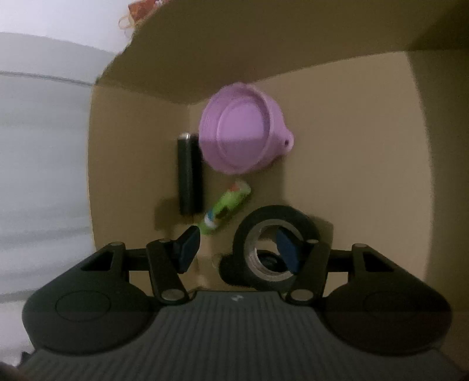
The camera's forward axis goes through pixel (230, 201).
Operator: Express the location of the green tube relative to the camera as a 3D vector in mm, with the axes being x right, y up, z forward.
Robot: [-8, -23, 186]
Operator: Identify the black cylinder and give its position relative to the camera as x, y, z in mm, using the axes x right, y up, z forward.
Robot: [-44, 3, 206]
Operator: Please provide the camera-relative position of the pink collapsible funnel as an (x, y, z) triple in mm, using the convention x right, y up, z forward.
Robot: [7, 39, 191]
